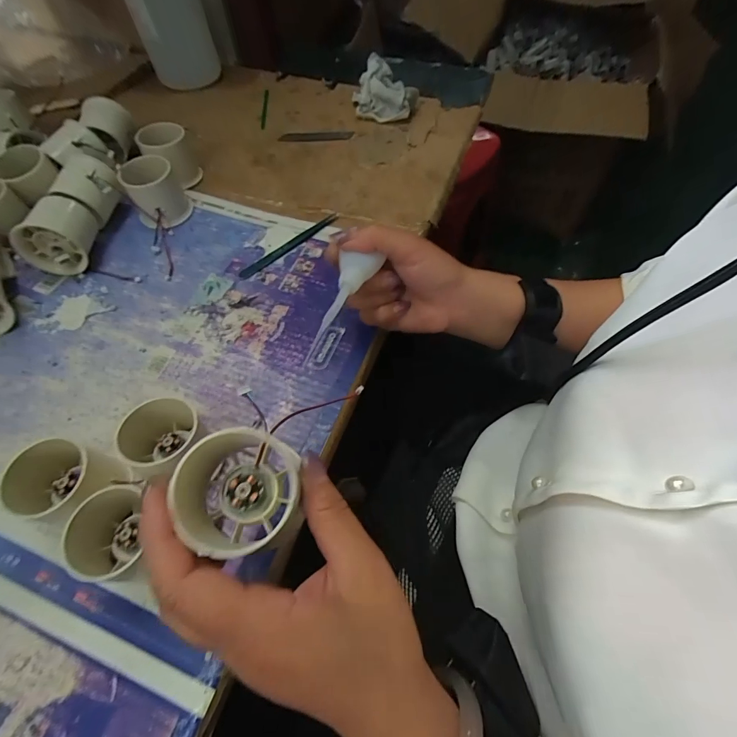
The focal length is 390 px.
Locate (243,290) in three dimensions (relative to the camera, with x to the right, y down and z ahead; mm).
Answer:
(-122, -76, 376)

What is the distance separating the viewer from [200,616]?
5.66 inches

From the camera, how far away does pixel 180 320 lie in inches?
14.04

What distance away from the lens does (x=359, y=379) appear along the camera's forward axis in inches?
12.99

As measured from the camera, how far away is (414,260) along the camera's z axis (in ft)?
0.903

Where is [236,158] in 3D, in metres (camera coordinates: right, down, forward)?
(-0.166, -0.265, 0.486)

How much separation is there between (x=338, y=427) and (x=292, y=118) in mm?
465

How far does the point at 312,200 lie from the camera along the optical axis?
1.448ft

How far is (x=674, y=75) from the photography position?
128.3cm

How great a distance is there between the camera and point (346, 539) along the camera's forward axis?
175 mm

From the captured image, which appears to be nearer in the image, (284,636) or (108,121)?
(284,636)

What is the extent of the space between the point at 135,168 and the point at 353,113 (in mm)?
303

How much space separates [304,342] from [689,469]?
0.891ft

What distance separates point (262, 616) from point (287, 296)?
282 mm

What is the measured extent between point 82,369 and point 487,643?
0.364 meters

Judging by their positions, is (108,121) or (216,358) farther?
(108,121)

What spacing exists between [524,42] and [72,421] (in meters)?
1.817

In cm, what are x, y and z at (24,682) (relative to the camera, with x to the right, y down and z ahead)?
(-20.0, 18.3, 22.5)

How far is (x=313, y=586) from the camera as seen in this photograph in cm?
16.2

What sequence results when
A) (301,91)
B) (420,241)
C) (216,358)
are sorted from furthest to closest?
(301,91)
(216,358)
(420,241)

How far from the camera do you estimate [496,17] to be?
5.642 feet

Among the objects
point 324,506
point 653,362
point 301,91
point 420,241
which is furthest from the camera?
point 301,91

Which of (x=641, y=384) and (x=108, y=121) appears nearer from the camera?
(x=641, y=384)
